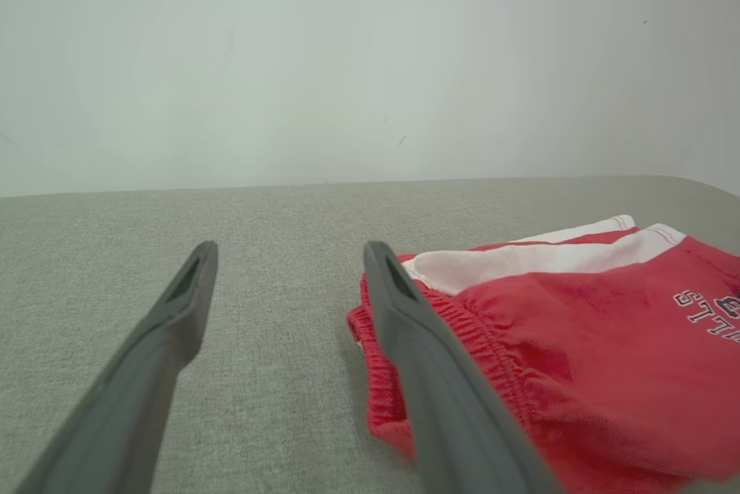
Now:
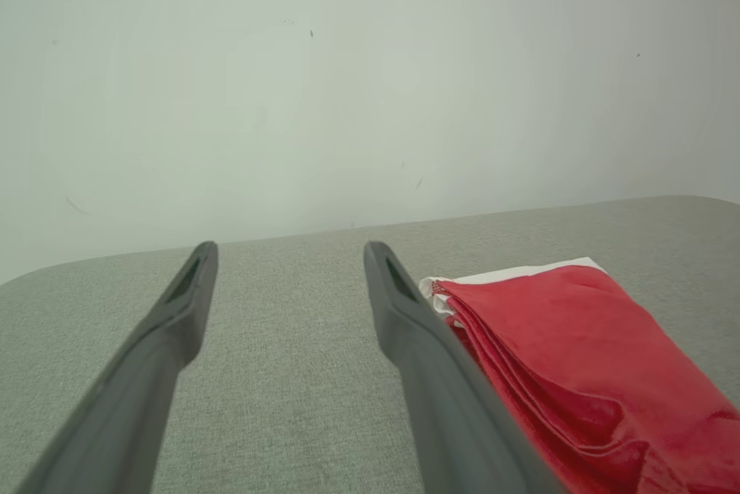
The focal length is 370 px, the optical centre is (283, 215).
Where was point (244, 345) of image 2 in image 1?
hidden
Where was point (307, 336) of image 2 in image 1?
[260, 301]
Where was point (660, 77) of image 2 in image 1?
[660, 51]
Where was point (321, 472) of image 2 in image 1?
[261, 482]
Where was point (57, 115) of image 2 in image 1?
out of view
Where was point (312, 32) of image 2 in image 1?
out of view
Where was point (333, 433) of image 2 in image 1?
[281, 429]
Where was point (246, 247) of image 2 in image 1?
[200, 194]
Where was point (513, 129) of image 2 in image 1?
[505, 90]
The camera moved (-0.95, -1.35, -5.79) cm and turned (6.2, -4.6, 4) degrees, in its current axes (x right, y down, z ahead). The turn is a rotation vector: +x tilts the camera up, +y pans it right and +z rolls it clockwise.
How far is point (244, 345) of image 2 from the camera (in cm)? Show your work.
Same point in image 1: hidden, so can't triangulate
Estimated depth ≈ 27.4 cm
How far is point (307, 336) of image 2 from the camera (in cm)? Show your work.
Same point in image 1: (260, 301)
Lens distortion: small
With the camera's turn undone = (260, 301) rotated by (-6.2, 4.6, -4) degrees = (297, 345)
Parallax in x = 297 - 307 = -10 px
Pixels from centre = 297 - 283 = 14 px
Depth = (focal length * move right - pixels from centre * move ahead) / parallax = (370 * (-0.95) - 14 * (-5.79)) / (-10) = (-351.5 - (-81.06)) / (-10) = -270.44 / (-10) = 27.0 cm
